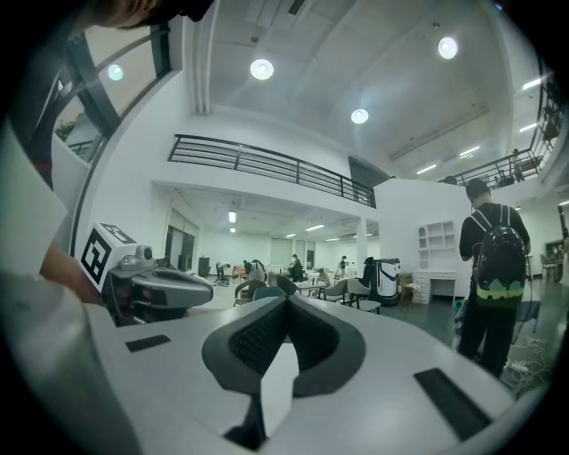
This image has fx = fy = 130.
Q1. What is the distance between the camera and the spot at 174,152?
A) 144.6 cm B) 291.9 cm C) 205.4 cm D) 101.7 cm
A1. B

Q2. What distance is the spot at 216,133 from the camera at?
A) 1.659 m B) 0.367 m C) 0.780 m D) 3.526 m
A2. D

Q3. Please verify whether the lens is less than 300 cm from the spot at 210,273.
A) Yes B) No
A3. B

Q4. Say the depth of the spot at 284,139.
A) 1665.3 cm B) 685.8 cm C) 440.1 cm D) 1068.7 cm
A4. C

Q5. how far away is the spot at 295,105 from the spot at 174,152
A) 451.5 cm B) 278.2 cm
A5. A

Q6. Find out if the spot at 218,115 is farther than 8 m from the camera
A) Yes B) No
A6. B

